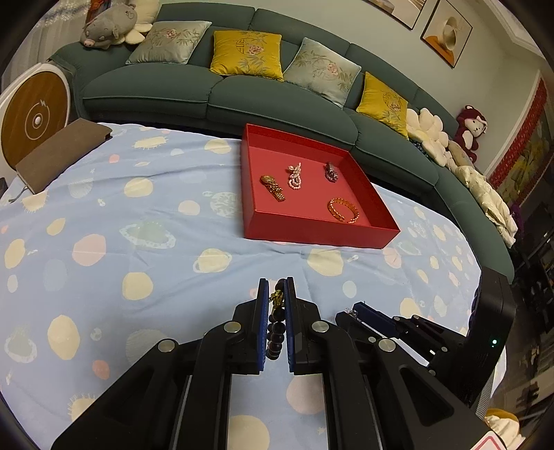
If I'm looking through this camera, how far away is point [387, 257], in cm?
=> Approx. 33.5 cm
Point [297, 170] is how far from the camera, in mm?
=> Approx. 379 mm
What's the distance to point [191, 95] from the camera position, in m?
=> Approx. 0.709 m
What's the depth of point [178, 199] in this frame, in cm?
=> Approx. 26.6 cm
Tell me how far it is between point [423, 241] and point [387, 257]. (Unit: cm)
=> Approx. 18.1 cm
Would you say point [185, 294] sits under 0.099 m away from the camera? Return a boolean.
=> False
